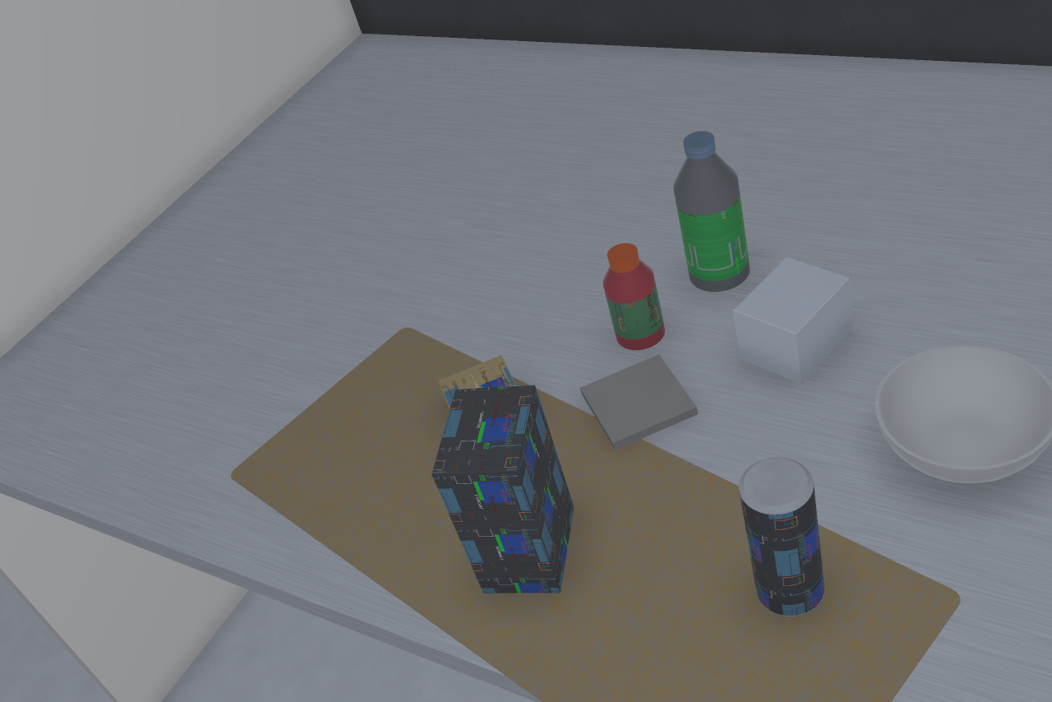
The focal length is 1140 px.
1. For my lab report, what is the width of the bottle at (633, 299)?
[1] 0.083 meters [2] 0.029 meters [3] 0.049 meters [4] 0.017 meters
[3]
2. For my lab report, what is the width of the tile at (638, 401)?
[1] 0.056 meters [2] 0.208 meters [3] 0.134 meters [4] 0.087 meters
[4]
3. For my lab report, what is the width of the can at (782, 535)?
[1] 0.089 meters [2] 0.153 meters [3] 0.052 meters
[3]
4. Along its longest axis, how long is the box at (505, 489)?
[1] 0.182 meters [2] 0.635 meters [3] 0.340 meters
[1]
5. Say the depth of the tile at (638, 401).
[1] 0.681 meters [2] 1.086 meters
[2]
